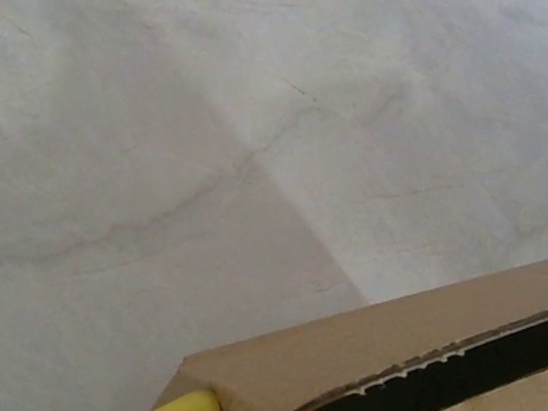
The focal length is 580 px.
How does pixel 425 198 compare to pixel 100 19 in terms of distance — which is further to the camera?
pixel 425 198

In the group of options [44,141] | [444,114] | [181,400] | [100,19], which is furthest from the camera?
[444,114]

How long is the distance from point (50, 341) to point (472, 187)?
0.251m

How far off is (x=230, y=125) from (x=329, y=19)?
10.4 centimetres

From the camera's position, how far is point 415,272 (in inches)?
12.48

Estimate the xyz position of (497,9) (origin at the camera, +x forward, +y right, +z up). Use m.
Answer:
(0.415, 0.155, 0.137)

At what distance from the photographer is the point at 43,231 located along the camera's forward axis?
254 mm

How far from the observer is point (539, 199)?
1.201ft

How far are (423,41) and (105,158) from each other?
22.1 centimetres

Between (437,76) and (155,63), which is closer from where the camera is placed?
(155,63)

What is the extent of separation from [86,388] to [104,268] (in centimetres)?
5.3

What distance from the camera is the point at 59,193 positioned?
0.862ft

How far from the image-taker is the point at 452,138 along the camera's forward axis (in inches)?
14.12

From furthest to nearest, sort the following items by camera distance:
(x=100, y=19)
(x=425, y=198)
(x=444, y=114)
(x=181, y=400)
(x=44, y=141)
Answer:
(x=444, y=114), (x=425, y=198), (x=100, y=19), (x=44, y=141), (x=181, y=400)

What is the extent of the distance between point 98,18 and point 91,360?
7.03 inches

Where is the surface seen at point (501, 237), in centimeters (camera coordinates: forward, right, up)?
(34.5, 13.2, -1.9)

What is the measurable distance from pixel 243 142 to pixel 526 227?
18.0 cm

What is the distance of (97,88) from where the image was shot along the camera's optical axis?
288mm

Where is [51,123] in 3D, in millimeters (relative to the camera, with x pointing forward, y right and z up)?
(273, -109, 40)

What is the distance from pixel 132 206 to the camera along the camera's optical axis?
273 mm

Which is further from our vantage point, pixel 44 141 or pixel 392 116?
pixel 392 116

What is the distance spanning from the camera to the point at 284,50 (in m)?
0.338

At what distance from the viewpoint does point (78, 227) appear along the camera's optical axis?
0.856 ft
